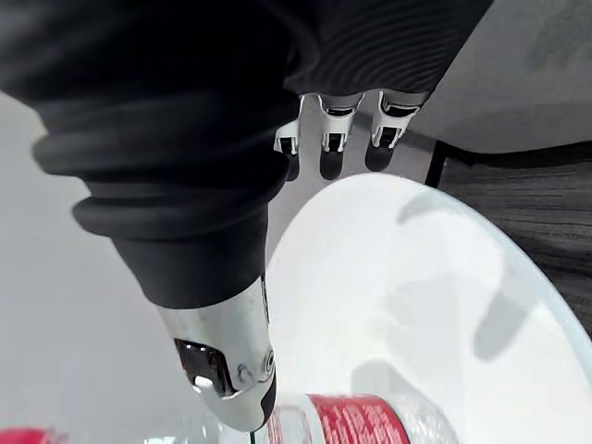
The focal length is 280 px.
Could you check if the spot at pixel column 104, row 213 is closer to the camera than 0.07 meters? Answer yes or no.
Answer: Yes
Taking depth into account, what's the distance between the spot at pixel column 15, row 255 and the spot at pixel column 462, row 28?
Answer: 0.723 meters
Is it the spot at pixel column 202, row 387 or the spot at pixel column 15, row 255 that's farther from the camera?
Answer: The spot at pixel column 15, row 255
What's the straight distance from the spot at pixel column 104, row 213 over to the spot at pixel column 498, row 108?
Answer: 0.516 meters
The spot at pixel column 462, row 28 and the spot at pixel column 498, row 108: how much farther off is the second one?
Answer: 0.330 meters
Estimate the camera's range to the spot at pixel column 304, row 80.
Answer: 0.075 meters
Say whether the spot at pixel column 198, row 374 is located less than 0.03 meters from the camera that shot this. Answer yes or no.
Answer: No
